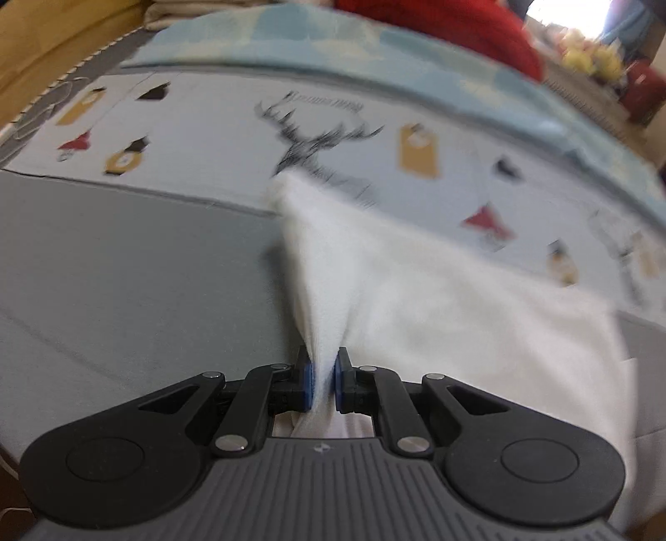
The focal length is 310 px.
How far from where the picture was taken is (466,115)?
50.4 centimetres

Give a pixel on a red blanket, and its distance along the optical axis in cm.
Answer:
(458, 28), 50.1 cm

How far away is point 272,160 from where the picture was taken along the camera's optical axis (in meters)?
0.351

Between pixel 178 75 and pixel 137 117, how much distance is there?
160mm

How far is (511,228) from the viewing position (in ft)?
1.174

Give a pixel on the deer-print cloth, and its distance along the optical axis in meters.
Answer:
(207,137), 0.362 meters

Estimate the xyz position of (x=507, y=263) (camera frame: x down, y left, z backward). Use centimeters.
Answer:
(-1.7, -21.5, -32.0)

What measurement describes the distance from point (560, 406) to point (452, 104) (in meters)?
0.547

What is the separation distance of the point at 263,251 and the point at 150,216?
0.445 ft

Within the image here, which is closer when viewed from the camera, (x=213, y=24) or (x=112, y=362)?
(x=112, y=362)

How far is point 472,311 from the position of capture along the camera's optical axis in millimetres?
229

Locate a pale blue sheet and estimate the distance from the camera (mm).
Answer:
[291, 37], 523 mm

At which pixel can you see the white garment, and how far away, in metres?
(436, 300), 0.229 metres

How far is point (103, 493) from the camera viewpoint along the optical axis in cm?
3.6

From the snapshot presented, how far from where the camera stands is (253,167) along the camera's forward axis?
1.119 feet

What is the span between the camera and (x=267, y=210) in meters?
0.312

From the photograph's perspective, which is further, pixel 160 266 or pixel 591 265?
pixel 591 265

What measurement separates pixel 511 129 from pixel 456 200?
1.145 feet

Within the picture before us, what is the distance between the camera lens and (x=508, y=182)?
41.1 centimetres

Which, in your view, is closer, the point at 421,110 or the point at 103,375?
the point at 103,375

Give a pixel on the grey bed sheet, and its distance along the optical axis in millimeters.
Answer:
(125, 266), 257 millimeters

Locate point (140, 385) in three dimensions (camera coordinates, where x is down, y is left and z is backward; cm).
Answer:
(8.7, 15.0, -20.9)
